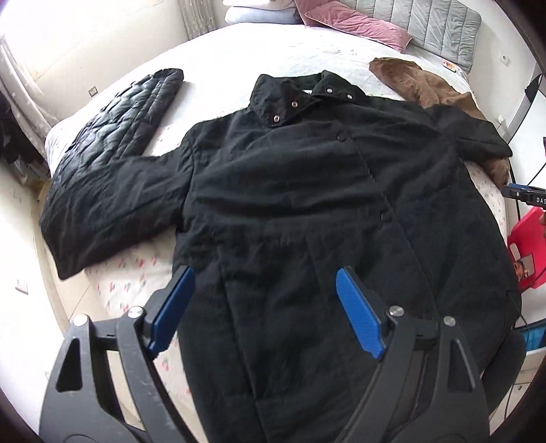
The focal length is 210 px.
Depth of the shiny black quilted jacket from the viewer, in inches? 17.1
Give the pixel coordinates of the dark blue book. Not in this picture.
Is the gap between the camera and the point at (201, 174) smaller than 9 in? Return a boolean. False
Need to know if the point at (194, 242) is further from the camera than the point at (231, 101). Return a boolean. False
